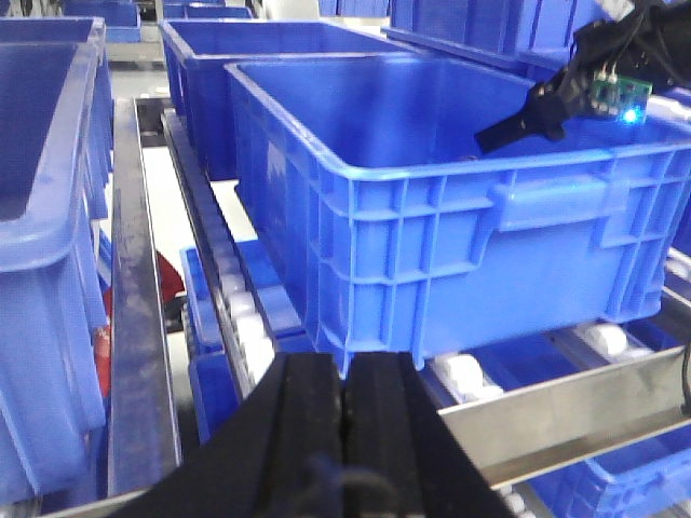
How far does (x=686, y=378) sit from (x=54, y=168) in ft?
1.515

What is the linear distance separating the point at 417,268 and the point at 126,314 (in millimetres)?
212

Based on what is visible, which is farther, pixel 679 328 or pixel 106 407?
pixel 679 328

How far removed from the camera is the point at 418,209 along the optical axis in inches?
13.42

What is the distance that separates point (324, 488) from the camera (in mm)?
76

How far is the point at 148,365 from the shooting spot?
1.126 feet

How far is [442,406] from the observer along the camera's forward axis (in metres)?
0.414

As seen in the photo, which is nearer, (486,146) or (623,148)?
(623,148)

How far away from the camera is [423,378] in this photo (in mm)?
439

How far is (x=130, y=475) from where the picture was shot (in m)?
0.294

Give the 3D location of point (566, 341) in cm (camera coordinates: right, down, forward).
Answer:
(21.2, 9.7, 48.5)

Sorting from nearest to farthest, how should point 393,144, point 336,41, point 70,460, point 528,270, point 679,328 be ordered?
point 70,460, point 528,270, point 679,328, point 393,144, point 336,41

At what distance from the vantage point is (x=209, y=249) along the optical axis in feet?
1.811

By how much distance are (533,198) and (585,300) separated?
0.488 ft

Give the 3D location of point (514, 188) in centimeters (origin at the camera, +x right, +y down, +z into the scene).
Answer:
(12.2, -3.1, 35.7)

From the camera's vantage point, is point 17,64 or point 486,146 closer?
point 486,146

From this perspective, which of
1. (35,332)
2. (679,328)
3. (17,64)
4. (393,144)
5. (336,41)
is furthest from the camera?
(336,41)

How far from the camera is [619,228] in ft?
1.391

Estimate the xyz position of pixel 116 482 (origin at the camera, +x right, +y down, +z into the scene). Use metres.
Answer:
(-0.117, 0.136, 0.294)

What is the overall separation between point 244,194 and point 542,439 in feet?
1.338

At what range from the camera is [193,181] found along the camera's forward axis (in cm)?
66.7

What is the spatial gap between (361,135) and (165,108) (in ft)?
1.281

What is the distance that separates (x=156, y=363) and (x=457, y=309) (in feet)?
0.710
